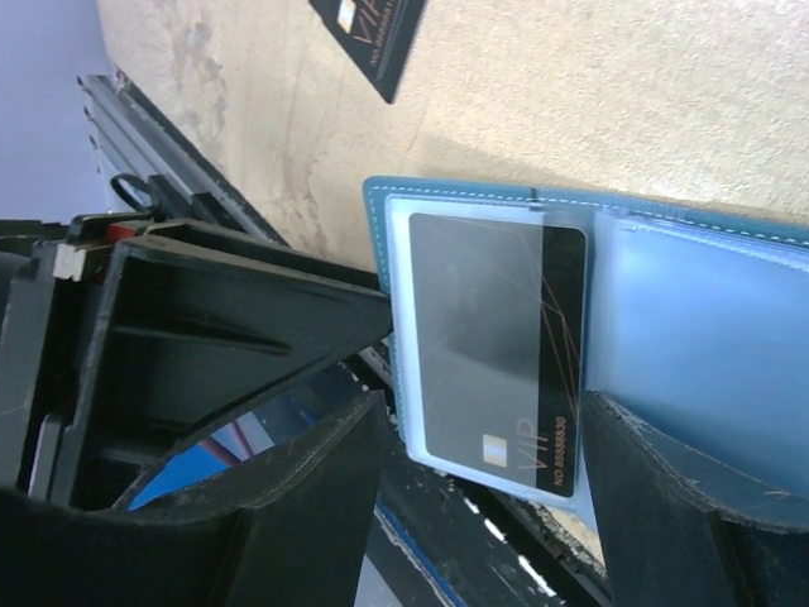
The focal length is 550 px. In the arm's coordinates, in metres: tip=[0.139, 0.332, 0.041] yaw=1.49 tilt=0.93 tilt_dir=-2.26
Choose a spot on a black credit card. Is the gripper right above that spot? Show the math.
Black credit card: pixel (486, 343)
Spot straight below the gripper: (531, 385)
Error right in the picture ~ -0.015 m
Error up in the picture ~ 0.011 m
Picture right, in the arm's axes = (cos(yaw), sin(yaw)) = (cos(1.49), sin(1.49)) = (0.081, 0.997)
Picture up, in the arm's axes = (-sin(yaw), cos(yaw)) = (-0.997, 0.081)
Move = error right * picture right + error up * picture up = -0.015 * (0.081, 0.997) + 0.011 * (-0.997, 0.081) = (-0.012, -0.014) m
New position = tip + move = (0.139, 0.332) + (-0.012, -0.014) = (0.127, 0.318) m
Distance to move = sqrt((-0.012)**2 + (-0.014)**2) = 0.018 m
Lined up (within 0.02 m)? 0.018 < 0.02, so yes
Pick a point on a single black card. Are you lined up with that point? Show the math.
Single black card: pixel (373, 38)
Spot straight below the gripper: (531, 385)
Error right in the picture ~ -0.083 m
Error up in the picture ~ 0.101 m
Picture right, in the arm's axes = (cos(yaw), sin(yaw)) = (cos(1.49), sin(1.49)) = (0.081, 0.997)
Picture up, in the arm's axes = (-sin(yaw), cos(yaw)) = (-0.997, 0.081)
Move = error right * picture right + error up * picture up = -0.083 * (0.081, 0.997) + 0.101 * (-0.997, 0.081) = (-0.107, -0.075) m
New position = tip + move = (0.139, 0.332) + (-0.107, -0.075) = (0.032, 0.257) m
Distance to move = sqrt((-0.107)**2 + (-0.075)**2) = 0.131 m
Lined up (within 0.02 m)? 0.131 >= 0.02, so no
